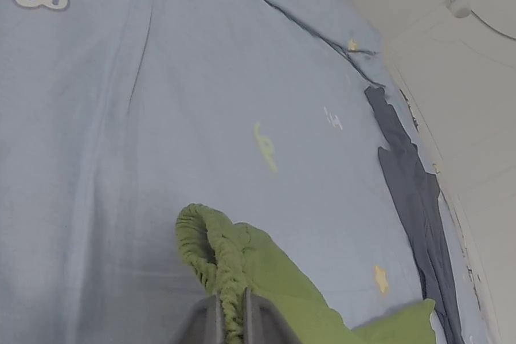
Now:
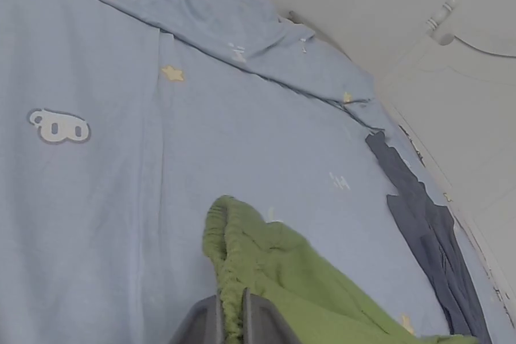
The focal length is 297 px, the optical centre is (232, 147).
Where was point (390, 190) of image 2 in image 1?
[382, 144]
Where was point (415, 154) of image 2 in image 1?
[411, 121]
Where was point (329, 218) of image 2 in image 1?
[317, 149]
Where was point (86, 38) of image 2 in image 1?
out of view
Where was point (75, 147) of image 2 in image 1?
[49, 14]
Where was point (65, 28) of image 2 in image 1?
out of view
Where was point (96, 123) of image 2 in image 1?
out of view
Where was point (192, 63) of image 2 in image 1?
out of view
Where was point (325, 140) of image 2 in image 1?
[324, 78]
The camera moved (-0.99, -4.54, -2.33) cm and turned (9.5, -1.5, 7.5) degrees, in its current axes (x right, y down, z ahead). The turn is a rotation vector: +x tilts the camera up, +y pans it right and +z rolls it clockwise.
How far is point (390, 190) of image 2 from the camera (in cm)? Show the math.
Same point in image 1: (382, 144)
Lens distortion: too large to triangulate
Depth ≈ 59.2 cm
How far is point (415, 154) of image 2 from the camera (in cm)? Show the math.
Same point in image 1: (411, 121)
Lens distortion: too large to triangulate
Depth ≈ 101.2 cm
